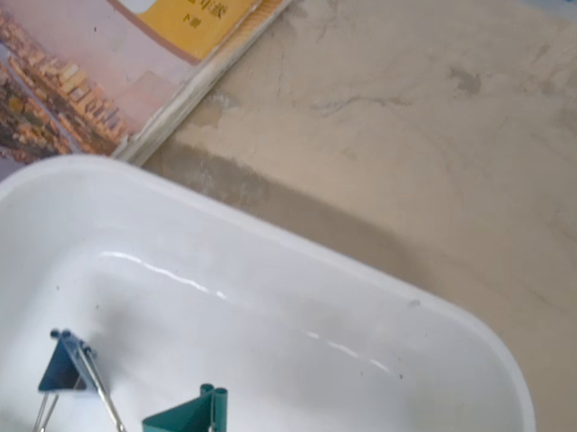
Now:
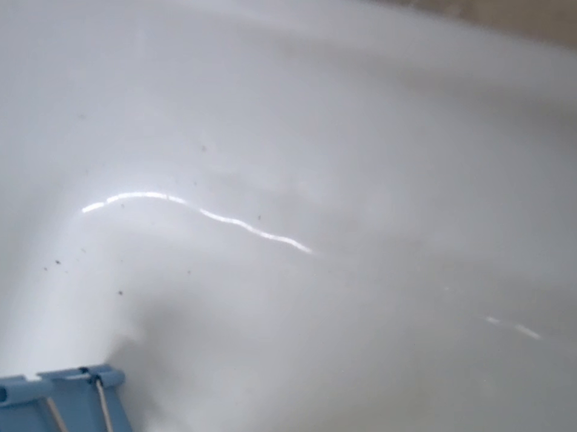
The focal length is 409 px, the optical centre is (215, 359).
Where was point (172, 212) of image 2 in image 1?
[129, 265]
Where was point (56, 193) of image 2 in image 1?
[67, 250]
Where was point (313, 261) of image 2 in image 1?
[202, 294]
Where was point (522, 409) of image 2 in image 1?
[296, 363]
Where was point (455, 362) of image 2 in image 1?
[267, 342]
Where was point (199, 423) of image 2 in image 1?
[142, 377]
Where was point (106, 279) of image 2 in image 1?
[88, 298]
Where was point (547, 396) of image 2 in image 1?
[305, 356]
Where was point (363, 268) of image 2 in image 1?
[225, 298]
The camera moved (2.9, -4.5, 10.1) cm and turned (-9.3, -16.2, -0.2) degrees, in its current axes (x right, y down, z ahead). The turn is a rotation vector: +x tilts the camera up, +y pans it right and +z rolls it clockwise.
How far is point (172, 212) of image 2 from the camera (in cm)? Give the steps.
Same point in image 1: (129, 265)
Lens distortion: small, but non-square pixels can throw off triangulation
Estimated depth ≈ 12.1 cm
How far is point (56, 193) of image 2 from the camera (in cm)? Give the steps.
Same point in image 1: (67, 250)
Lens distortion: small, but non-square pixels can throw off triangulation
Estimated depth ≈ 11.5 cm
